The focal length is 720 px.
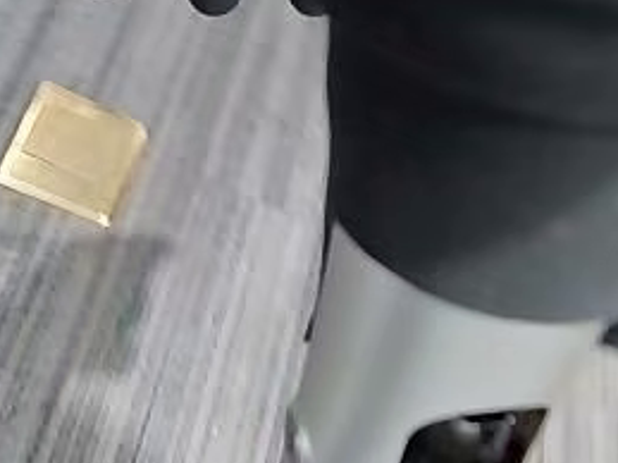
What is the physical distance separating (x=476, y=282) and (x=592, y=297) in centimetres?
1.3

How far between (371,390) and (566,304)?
0.095ft

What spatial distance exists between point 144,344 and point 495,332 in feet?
2.072

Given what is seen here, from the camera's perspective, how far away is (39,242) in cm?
67.1

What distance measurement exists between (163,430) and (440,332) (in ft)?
2.054

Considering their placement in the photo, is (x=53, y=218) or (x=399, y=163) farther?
(x=53, y=218)

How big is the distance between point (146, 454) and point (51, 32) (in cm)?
42.9

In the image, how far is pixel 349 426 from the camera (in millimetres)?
101

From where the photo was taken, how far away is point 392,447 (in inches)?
3.94

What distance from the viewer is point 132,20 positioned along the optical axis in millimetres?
764

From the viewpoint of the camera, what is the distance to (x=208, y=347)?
0.705m

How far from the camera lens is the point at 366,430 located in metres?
0.100

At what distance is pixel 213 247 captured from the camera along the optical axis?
2.389 feet

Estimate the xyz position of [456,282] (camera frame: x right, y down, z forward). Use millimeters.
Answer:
(16, 5, 77)

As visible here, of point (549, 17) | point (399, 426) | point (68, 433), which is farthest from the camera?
point (68, 433)

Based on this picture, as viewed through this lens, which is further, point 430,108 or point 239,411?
point 239,411

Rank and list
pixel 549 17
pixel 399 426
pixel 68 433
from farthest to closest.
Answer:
1. pixel 68 433
2. pixel 399 426
3. pixel 549 17

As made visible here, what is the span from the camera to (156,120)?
0.739 m

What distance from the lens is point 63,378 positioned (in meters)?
0.646

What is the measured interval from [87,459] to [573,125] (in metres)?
0.645

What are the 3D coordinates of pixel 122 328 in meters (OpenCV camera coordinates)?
(-0.174, 0.089, 0.679)

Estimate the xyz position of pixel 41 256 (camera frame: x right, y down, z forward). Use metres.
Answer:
(-0.248, 0.022, 0.668)
